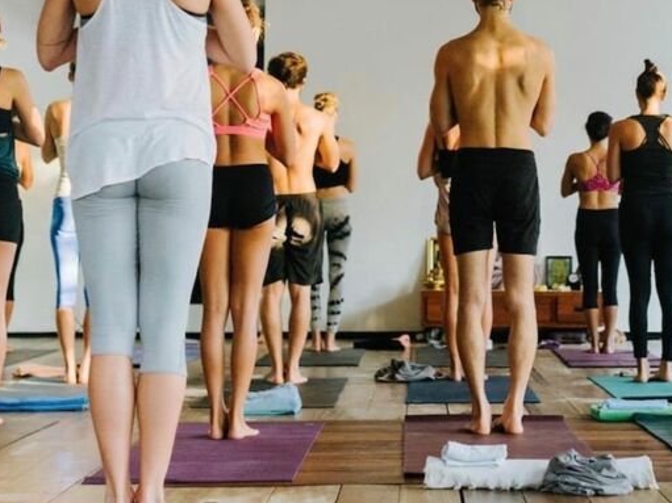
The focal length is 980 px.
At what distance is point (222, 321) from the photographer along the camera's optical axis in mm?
3485

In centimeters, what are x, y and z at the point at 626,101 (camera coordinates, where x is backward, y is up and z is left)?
(-908, 144, -278)

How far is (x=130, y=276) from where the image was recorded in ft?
7.49

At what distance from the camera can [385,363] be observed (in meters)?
6.68

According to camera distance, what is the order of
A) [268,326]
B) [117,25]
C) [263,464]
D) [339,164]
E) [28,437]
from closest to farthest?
[117,25] → [263,464] → [28,437] → [268,326] → [339,164]

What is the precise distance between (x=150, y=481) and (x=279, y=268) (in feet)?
9.07

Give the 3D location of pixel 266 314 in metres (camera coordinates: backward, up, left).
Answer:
(-5.31, -0.33, 0.36)

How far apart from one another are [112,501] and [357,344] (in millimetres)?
6139

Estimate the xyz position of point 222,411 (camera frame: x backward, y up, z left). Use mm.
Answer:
(-3563, -568, 395)

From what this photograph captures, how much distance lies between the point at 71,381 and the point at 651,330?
5.50 m

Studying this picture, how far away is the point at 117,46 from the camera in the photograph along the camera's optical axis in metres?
2.22

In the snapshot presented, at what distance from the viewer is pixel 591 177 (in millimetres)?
6410

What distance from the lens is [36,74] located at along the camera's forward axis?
9561 millimetres

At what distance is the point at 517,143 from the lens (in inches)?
138

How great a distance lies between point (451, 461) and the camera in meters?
2.83

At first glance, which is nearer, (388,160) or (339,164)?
(339,164)

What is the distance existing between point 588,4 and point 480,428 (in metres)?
6.71

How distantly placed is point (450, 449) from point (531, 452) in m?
0.36

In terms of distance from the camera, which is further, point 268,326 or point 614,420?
point 268,326

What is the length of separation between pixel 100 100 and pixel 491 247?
1.72m

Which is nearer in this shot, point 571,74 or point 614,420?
point 614,420

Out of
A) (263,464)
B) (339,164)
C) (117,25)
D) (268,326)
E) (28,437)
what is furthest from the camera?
(339,164)

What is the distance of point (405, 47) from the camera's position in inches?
364
